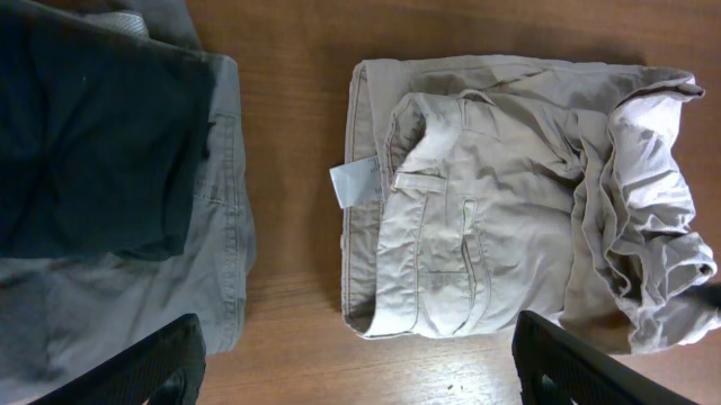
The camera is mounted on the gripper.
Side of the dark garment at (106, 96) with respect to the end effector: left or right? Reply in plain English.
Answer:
Left.
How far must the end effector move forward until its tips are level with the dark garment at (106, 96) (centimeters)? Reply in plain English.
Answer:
Close to 14.1 centimeters.
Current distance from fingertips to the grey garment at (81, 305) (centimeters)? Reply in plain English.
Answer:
approx 22.1 centimeters
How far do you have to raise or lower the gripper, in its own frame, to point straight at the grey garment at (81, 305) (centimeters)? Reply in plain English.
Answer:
Shift 8.6 centimeters down.
